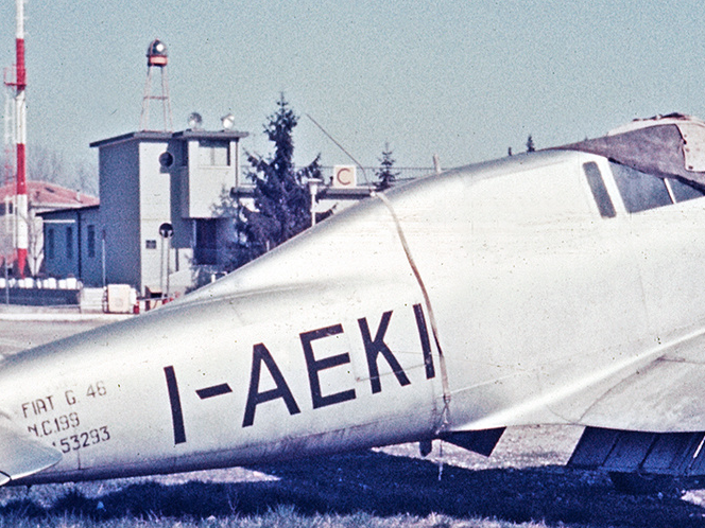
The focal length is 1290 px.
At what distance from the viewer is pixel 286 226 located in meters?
41.4

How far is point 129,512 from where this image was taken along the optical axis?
9.41 meters

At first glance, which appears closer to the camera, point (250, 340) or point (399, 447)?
point (250, 340)

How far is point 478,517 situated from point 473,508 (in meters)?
0.47

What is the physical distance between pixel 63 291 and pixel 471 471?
38.6 m

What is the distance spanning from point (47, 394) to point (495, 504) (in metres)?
3.97

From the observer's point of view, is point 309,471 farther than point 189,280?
No

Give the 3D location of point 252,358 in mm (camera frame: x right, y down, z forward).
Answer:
(-607, 580, 7942)

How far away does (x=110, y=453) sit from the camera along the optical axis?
7707mm

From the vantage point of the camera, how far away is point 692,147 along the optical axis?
9.40m

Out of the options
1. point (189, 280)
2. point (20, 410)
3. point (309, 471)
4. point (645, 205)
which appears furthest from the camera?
point (189, 280)

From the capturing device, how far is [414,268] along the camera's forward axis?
28.0 feet

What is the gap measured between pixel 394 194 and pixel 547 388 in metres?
1.70

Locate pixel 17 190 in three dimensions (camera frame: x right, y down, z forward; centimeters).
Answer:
(-1288, -284, 5116)

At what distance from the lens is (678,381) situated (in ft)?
28.2

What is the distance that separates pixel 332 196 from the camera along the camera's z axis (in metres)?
39.3

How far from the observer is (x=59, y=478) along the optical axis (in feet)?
25.1

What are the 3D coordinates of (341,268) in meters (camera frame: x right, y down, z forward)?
(-0.07, 0.03, 8.46)

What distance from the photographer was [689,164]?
30.7 ft

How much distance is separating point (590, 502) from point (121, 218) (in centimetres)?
4309

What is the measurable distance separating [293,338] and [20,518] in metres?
2.44

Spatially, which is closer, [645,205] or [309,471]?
[645,205]

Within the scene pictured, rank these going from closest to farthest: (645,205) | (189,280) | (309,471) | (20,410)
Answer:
(20,410) < (645,205) < (309,471) < (189,280)
